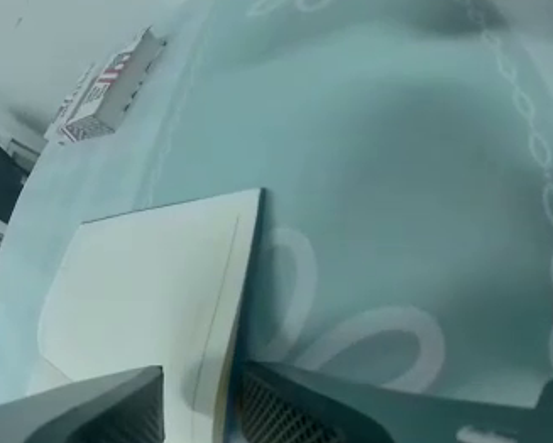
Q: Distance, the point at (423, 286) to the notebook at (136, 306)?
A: approx. 16.7 cm
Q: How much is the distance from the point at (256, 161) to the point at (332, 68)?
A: approx. 8.8 cm
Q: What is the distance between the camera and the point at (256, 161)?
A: approx. 16.7 cm
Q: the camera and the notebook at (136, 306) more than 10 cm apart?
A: yes
